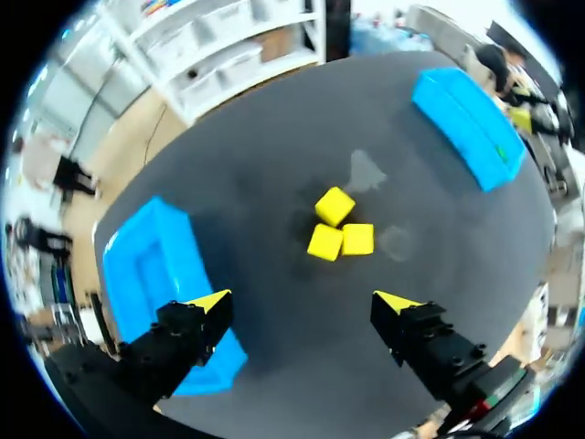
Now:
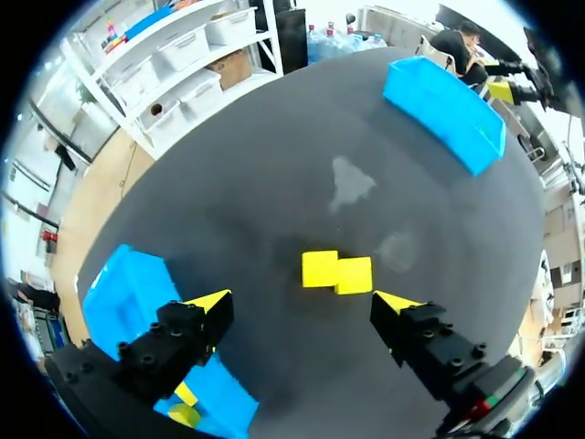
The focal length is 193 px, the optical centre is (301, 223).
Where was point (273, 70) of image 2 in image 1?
[315, 51]
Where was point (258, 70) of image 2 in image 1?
[300, 48]
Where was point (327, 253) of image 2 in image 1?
[334, 230]
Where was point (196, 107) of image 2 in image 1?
[232, 76]
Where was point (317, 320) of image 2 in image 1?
[313, 287]
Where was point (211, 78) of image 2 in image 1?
[251, 50]
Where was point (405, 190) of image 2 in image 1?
[413, 191]
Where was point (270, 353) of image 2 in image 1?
[266, 309]
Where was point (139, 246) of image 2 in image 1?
[165, 200]
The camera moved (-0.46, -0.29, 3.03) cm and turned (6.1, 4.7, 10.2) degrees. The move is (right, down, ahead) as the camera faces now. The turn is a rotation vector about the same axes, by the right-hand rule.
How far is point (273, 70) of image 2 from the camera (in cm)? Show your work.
Match in image 1: (315, 51)
Lens distortion: too large to triangulate
Depth by eye ≈ 120.0 cm
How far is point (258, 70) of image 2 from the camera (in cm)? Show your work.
Match in image 1: (300, 48)
Lens distortion: too large to triangulate
Depth by eye ≈ 117.8 cm
